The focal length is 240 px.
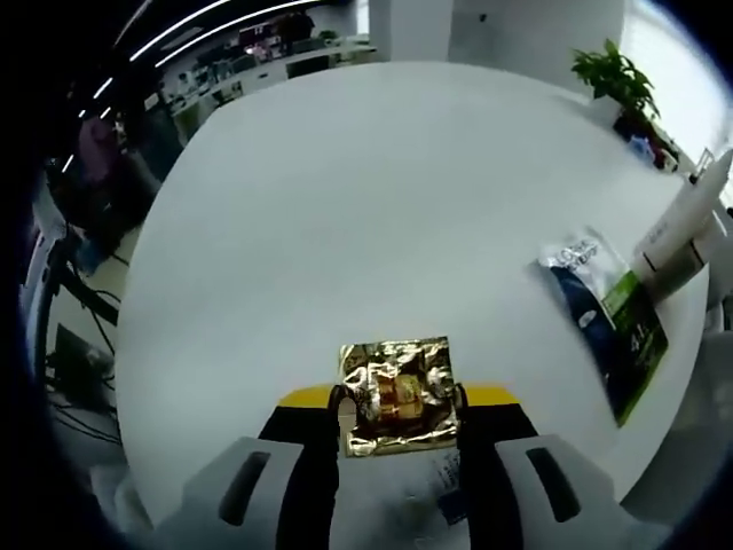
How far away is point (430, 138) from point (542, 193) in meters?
0.146

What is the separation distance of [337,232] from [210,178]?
0.779 ft

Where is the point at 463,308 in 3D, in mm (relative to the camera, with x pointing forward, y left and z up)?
(144, -45, -16)

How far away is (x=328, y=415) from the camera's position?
7.8 cm

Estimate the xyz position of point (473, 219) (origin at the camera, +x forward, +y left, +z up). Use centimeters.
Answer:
(18.3, -6.8, 5.1)

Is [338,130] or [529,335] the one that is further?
[338,130]

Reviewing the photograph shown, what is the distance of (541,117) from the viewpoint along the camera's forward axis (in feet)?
1.148

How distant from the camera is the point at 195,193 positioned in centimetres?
22.7

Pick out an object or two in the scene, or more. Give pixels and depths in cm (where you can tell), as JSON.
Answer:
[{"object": "white table", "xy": [367, 206], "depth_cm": 19.0}, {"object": "white tube", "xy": [687, 224]}, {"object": "crinkled gold foil sachet", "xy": [399, 392], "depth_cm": 11.7}]

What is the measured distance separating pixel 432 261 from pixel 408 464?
0.127 m

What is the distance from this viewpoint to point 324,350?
13.3cm

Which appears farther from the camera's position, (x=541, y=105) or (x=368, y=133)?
(x=541, y=105)

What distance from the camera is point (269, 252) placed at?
0.170 m

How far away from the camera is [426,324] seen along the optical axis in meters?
0.140

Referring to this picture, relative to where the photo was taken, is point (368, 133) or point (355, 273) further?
point (368, 133)

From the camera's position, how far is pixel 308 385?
12.2cm

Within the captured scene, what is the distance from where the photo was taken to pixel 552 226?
0.181 m

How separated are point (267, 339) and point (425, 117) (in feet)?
1.124
